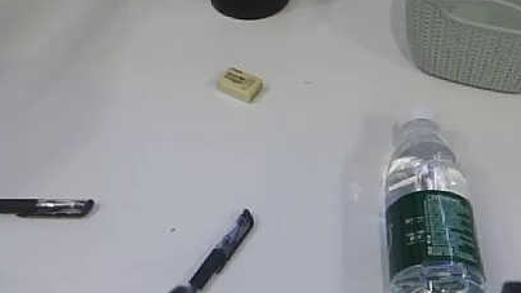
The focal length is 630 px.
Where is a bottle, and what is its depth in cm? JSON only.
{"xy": [435, 263], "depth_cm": 38.1}
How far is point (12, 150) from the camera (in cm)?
49.5
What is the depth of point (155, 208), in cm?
46.6
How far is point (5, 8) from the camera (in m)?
0.601
